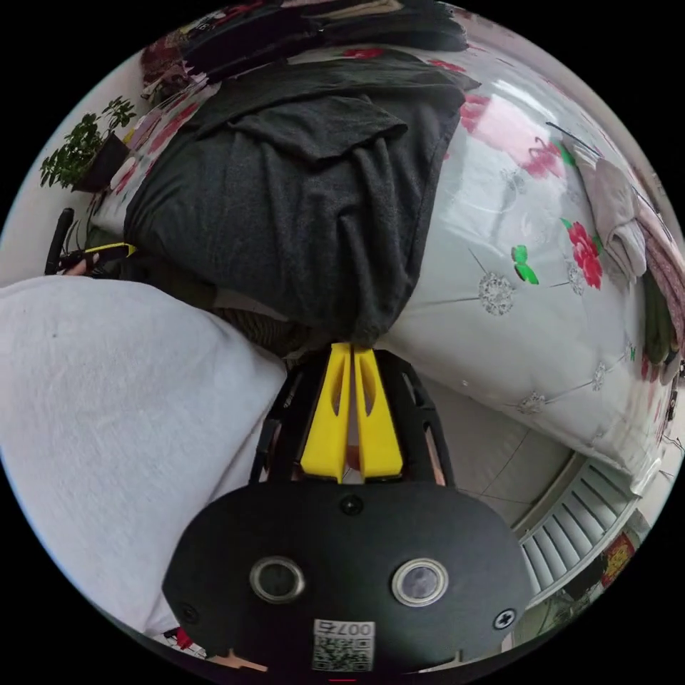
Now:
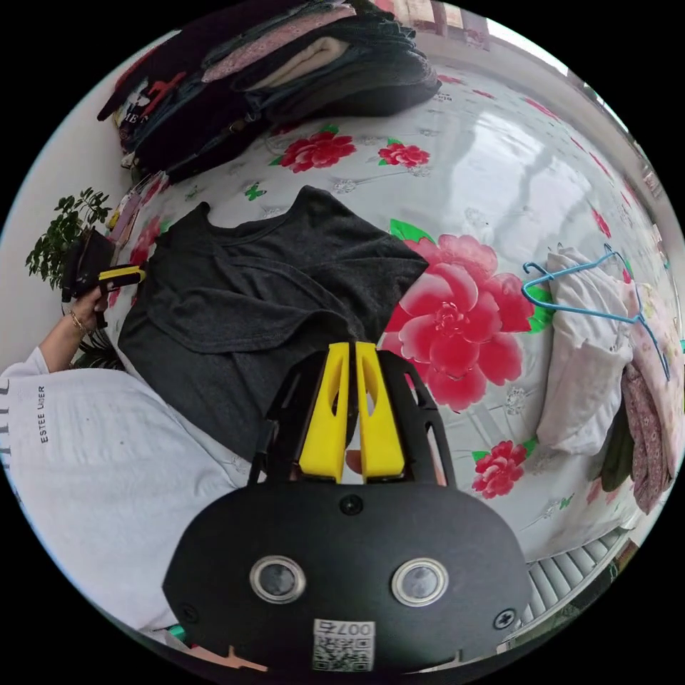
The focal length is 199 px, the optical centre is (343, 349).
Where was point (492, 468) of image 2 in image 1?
[580, 246]
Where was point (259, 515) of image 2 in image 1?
on the gripper
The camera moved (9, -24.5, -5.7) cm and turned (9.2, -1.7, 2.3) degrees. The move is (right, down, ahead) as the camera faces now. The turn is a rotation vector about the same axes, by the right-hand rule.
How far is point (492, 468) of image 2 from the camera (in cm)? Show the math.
Match in image 1: (580, 246)
Lens distortion: too large to triangulate
Estimated depth: about 16.8 cm
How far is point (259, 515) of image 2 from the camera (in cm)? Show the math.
Match in image 1: it moves with the camera, so can't triangulate
Estimated depth: about 4.0 cm
